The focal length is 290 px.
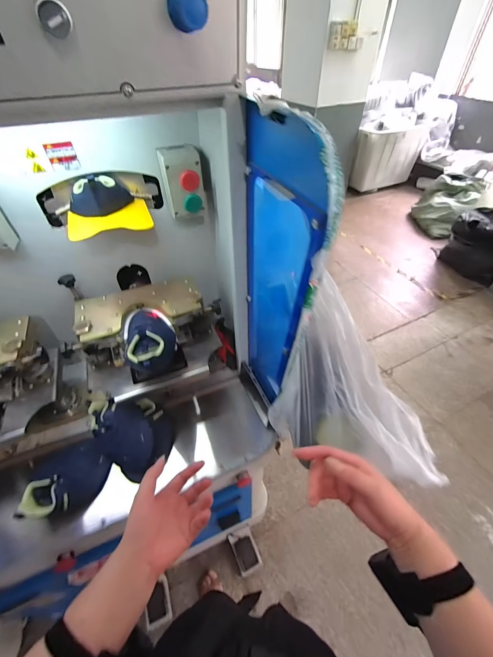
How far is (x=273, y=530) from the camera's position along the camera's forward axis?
122.5 cm

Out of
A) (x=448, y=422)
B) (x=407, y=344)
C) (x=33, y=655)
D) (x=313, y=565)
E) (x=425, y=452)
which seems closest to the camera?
(x=33, y=655)

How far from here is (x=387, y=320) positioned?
2.14 m

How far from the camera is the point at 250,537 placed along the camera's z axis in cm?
116.9

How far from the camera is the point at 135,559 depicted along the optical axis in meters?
0.34

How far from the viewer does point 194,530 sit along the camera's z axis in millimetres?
398

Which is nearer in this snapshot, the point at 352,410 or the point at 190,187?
the point at 352,410

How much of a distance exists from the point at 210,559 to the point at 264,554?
22.6 cm

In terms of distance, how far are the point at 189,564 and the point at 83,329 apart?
3.620ft

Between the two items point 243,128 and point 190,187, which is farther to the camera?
point 190,187

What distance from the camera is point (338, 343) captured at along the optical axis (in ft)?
1.42

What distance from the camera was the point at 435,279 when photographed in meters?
2.41

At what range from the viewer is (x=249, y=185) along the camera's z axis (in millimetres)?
435

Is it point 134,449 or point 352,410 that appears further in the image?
point 134,449

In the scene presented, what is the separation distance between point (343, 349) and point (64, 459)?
2.332 ft

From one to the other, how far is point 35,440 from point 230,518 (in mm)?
567

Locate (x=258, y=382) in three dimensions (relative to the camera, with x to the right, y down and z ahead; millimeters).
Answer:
(30, 135, 708)

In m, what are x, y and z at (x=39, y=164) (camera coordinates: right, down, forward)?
(-0.380, -0.301, 0.527)

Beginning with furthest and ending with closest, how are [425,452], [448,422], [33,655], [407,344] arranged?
[407,344]
[448,422]
[425,452]
[33,655]

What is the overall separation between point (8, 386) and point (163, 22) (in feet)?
2.21

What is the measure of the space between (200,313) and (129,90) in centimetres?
41.7

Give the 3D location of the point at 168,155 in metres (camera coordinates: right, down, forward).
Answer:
(-0.147, -0.327, 0.543)

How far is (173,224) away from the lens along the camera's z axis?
2.321 ft
